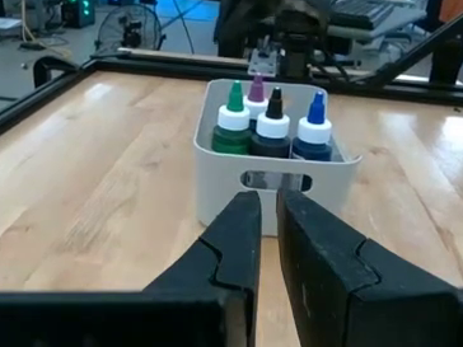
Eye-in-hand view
* **the bottle at (230, 131) observed depth:** 35.3 cm.
* **the bottle at (230, 131) side-to-side offset:** Left: 0.8 cm.
